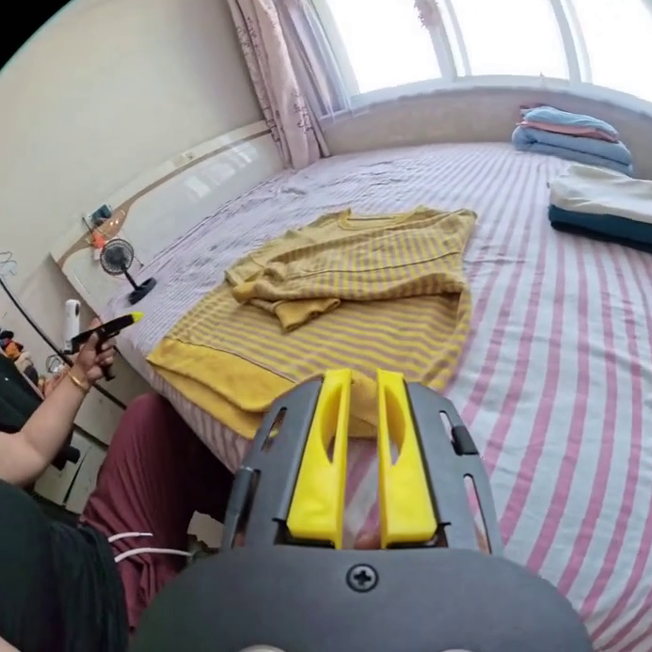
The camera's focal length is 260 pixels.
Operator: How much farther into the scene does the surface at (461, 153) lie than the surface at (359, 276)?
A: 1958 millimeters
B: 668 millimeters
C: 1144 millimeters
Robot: B
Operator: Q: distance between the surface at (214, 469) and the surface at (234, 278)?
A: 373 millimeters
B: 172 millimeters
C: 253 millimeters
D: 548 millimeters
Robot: D
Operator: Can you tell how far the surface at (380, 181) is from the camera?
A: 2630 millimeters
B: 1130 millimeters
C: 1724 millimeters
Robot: B
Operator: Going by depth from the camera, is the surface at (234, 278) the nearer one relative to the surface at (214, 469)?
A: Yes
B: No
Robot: B
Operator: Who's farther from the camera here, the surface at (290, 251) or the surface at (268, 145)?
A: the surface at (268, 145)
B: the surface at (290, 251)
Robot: A
